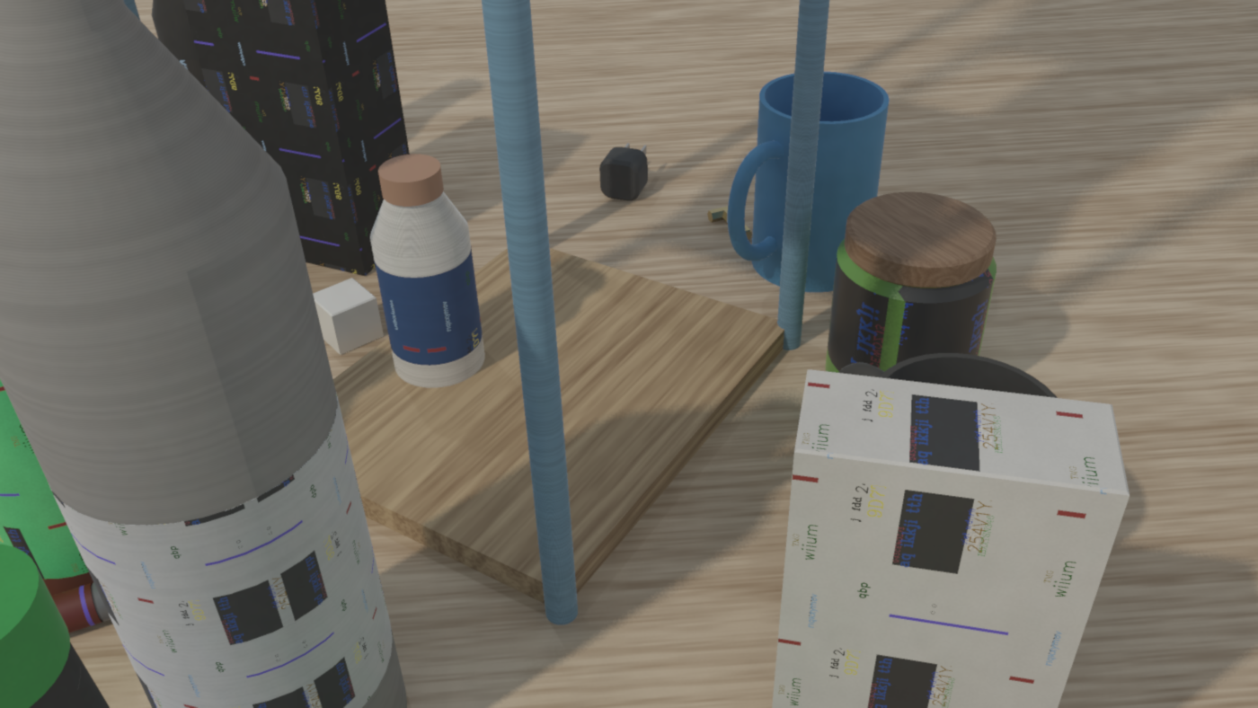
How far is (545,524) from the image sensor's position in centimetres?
44.0

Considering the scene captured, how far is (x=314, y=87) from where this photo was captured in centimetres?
63.2

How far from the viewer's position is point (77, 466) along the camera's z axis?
0.302 m

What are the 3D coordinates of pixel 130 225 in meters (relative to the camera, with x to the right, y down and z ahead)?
(-0.121, -0.031, 0.267)

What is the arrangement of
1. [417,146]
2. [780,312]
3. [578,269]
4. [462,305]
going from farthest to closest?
[417,146] → [578,269] → [780,312] → [462,305]

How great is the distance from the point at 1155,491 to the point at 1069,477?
269 mm

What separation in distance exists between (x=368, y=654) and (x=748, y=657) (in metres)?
0.158

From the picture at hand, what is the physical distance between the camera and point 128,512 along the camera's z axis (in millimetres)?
309

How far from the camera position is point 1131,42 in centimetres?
98.7

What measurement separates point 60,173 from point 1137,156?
755 mm

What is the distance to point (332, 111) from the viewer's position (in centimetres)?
63.6

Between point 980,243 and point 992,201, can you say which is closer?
point 980,243

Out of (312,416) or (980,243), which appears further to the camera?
(980,243)

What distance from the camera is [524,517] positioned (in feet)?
1.669

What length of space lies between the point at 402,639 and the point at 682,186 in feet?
1.387

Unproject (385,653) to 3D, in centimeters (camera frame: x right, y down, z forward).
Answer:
(-9.0, 11.1, 40.8)

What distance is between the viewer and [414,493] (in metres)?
0.523
